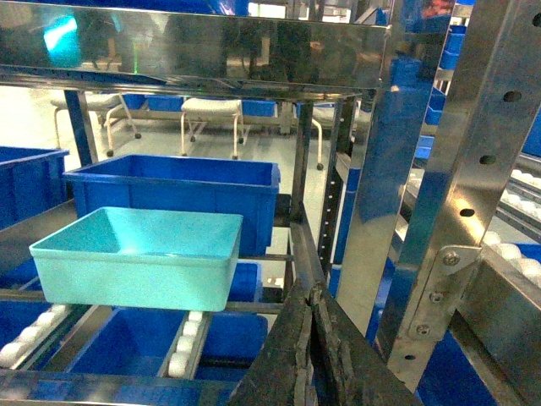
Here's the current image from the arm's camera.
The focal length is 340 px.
Question: Determine whether pixel column 443, row 212 is positioned farther from the camera than pixel column 423, row 107. Write 1 for yes and 0 for no.
Answer: 1

Question: Guess how far pixel column 245, row 251 is from the lens. [m] Digits only.
Answer: 0.790

Question: For this image, determine the depth of pixel column 468, row 203. [m] Digits only.
Answer: 0.282

Question: In terms of distance from the camera, does pixel column 297, row 205 exceed pixel column 523, row 106? Write 1 for yes and 0 for no.
Answer: 1

Question: Tell me the distance from the viewpoint to pixel column 498, row 134. [m] Digits only.
Answer: 0.253

Question: Estimate, in the real 3D scene, the distance from pixel column 423, row 107 to pixel column 498, row 134. [m] Digits only.
Answer: 0.062

